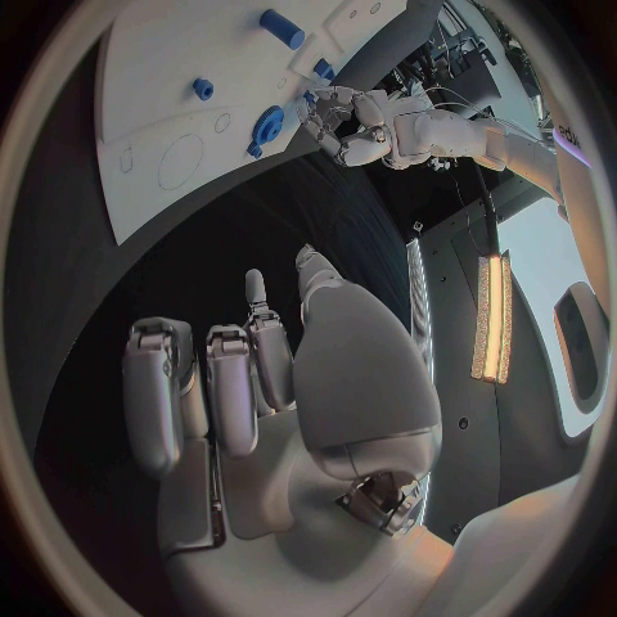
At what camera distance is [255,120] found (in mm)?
222

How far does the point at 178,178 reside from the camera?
18.0 cm
